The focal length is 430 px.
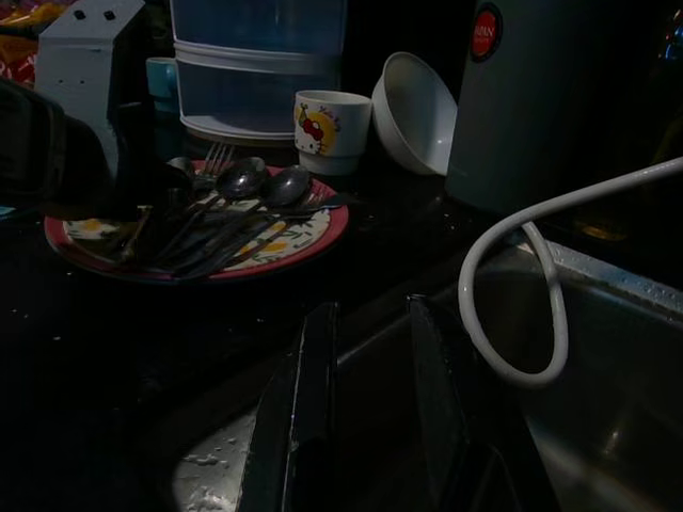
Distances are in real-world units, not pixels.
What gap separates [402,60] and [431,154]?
0.117m

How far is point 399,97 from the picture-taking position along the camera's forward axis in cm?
51.2

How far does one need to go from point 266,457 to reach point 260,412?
1.1 centimetres

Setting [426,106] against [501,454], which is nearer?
[501,454]

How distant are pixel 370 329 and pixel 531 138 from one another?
0.237m

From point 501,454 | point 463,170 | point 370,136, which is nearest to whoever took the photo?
point 501,454

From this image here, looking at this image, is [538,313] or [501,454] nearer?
[501,454]

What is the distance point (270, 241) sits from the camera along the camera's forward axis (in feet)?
1.022

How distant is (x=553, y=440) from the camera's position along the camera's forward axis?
0.438m

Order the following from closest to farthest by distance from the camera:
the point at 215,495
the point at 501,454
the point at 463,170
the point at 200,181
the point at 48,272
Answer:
the point at 501,454 < the point at 215,495 < the point at 48,272 < the point at 200,181 < the point at 463,170

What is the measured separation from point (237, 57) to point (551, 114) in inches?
13.91

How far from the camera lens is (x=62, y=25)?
0.242m

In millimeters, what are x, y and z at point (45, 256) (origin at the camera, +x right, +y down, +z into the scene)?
(-205, 2, 283)

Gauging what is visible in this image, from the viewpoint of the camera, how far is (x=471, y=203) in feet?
1.417

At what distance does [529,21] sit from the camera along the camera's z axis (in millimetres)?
344

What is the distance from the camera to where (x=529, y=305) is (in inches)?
15.44

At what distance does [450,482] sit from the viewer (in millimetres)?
67

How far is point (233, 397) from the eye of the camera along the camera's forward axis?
22.1cm

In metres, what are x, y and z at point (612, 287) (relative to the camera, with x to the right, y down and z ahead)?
(0.237, 0.030, 0.383)

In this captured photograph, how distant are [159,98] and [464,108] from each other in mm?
490

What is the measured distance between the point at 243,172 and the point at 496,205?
0.803ft

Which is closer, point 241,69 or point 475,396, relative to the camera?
point 475,396

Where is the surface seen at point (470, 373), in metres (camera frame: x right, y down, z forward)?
(0.022, 0.022, 0.078)
